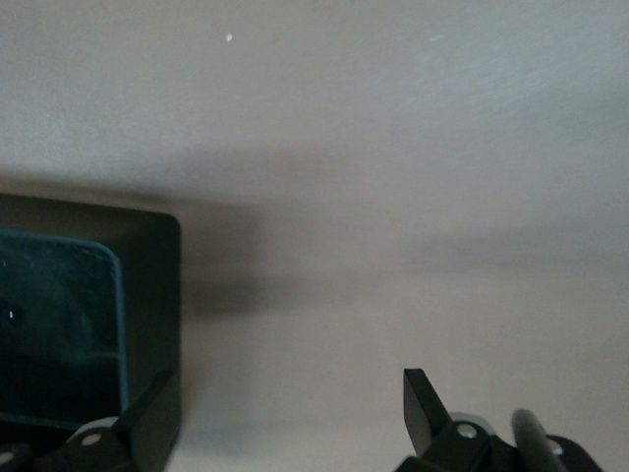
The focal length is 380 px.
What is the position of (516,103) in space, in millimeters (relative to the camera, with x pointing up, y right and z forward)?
(91, 136, 257)

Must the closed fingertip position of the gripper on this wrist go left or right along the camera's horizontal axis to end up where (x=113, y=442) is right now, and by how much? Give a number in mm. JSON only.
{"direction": "left", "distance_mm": 45}

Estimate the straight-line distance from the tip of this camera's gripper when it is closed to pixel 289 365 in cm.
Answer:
16.8

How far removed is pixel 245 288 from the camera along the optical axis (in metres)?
0.306

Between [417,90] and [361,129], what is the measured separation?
45 millimetres

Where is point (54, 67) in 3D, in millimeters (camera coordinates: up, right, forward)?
(122, -187, 269)

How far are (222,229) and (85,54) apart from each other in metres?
0.155

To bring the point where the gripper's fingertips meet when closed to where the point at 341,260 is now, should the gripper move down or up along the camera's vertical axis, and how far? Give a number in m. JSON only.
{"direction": "up", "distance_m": 0.042}

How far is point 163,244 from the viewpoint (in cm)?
25.8

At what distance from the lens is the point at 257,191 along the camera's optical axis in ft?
0.935

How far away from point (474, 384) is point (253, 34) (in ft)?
1.051

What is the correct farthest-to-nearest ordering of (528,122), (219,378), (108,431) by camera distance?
(219,378) > (528,122) > (108,431)

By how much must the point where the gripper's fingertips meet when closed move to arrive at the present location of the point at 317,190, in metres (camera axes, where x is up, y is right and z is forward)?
(0.095, 0.011, 0.118)

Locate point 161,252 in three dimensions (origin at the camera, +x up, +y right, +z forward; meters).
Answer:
(-0.010, -0.104, 0.254)

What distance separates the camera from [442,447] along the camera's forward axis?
97 millimetres

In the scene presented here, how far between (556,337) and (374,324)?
14.5cm

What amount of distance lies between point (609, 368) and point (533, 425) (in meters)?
0.151

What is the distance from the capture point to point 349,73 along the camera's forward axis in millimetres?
259

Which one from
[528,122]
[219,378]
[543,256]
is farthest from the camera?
[219,378]

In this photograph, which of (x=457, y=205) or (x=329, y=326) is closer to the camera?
(x=457, y=205)

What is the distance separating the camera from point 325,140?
0.892 ft

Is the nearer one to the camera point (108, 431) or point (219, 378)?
point (108, 431)

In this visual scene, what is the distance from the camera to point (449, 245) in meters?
0.286

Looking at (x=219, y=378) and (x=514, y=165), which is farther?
(x=219, y=378)

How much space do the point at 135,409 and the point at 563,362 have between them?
12.67 inches

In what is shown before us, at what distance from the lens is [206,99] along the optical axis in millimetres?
270

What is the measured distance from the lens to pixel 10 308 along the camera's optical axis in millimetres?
306
